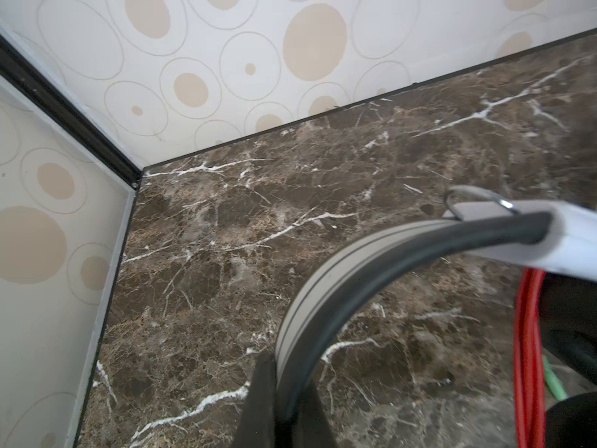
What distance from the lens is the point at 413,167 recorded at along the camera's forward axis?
37.6 centimetres

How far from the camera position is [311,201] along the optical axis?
0.384m

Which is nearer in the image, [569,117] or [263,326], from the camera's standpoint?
[263,326]

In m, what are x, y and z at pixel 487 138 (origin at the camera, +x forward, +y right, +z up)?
(0.374, 0.264, 0.113)

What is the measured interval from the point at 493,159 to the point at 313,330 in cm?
40.3

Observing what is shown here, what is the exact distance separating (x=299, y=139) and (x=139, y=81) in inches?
11.22

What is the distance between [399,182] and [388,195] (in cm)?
2.5

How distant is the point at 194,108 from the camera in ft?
1.500

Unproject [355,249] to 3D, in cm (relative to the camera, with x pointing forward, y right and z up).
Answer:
(8.2, 1.8, -0.8)

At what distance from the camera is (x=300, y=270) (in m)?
0.336

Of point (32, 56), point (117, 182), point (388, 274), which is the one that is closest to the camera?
point (388, 274)

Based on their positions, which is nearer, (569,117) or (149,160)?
(569,117)

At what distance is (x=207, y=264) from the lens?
36.9 cm

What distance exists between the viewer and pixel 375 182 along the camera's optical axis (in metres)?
0.376

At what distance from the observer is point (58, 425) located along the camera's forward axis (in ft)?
1.063

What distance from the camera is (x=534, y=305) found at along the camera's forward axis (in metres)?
0.116

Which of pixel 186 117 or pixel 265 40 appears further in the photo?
pixel 186 117

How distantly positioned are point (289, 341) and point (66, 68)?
0.538m

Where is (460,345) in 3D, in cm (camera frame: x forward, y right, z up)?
(26.5, 16.2, -11.5)

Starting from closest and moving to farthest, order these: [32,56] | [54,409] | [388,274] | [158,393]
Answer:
1. [388,274]
2. [158,393]
3. [54,409]
4. [32,56]

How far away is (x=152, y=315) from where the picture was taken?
347 millimetres

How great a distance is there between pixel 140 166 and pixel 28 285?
0.964 ft

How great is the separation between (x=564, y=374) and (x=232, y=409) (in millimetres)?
320
